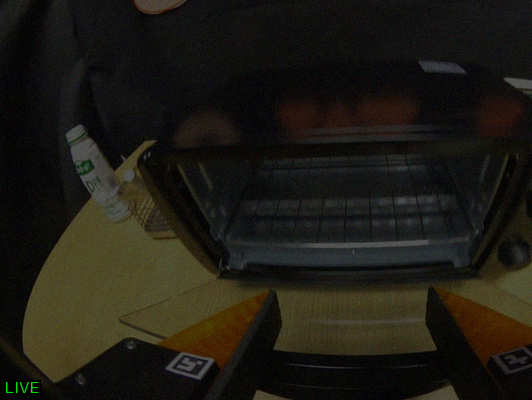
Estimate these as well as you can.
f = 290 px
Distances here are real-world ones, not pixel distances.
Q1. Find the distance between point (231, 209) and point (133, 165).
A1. roughly 429 mm

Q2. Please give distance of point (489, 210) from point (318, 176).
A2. roughly 201 mm

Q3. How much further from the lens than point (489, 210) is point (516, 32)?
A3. roughly 156 mm

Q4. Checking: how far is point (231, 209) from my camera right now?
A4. roughly 296 mm

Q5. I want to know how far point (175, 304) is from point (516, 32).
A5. roughly 831 mm

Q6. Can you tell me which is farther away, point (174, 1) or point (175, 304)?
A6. point (174, 1)

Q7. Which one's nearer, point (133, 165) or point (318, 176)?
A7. point (318, 176)

